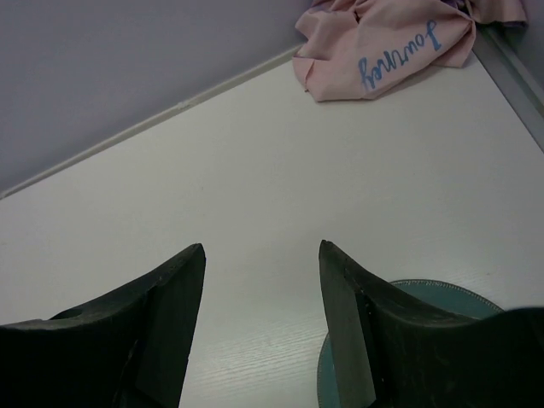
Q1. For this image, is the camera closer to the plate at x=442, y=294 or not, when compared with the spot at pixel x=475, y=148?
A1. Yep.

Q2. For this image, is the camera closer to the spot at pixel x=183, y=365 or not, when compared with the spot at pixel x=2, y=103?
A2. Yep.

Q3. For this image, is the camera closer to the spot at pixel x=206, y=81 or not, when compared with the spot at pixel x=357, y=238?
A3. Nope.

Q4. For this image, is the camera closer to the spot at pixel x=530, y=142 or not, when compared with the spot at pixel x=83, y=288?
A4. Yep.

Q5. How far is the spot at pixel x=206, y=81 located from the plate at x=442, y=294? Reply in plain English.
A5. About 53.9cm.

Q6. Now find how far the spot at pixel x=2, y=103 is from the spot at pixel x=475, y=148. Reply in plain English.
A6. It's about 76.7cm.

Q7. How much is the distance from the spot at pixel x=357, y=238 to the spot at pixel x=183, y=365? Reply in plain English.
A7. About 34.0cm, straight-line.

